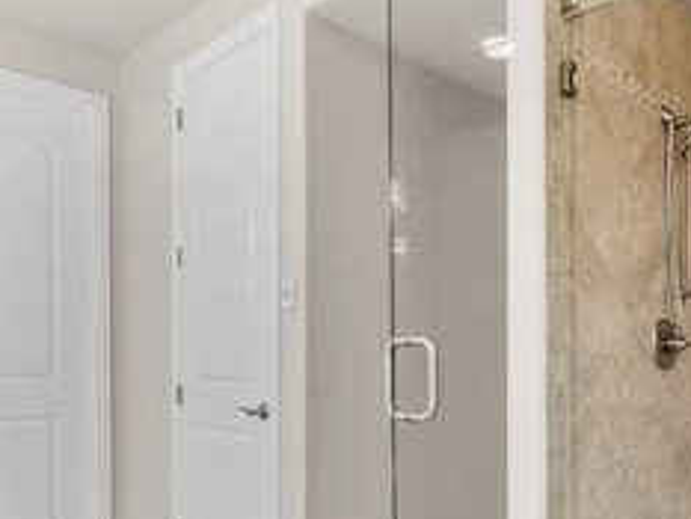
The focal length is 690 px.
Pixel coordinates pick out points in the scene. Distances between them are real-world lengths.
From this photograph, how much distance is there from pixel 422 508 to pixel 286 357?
1.03 m

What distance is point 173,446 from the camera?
318 centimetres

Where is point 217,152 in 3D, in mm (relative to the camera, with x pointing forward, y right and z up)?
(3111, -430, 392)

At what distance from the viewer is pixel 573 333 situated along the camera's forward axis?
1.66 meters

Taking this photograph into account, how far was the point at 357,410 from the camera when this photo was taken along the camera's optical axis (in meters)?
2.56

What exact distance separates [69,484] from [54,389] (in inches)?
17.6

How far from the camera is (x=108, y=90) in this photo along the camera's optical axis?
3897 mm

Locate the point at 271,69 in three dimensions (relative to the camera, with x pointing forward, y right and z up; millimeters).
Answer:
(2818, -198, 659)

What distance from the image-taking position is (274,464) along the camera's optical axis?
2.53m

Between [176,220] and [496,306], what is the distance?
6.43 feet

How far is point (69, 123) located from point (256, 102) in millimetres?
1262

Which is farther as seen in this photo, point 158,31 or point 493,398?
point 158,31

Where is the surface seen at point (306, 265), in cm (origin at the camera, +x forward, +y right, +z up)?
(253, -9, -4)

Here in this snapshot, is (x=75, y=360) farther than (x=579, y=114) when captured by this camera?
Yes

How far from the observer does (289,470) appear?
247 cm

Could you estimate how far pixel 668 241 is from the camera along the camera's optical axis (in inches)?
79.4

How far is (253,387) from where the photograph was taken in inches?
108

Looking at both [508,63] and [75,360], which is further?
[75,360]

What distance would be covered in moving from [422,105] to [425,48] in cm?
13

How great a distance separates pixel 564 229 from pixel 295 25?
4.64ft

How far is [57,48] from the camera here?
3807 mm
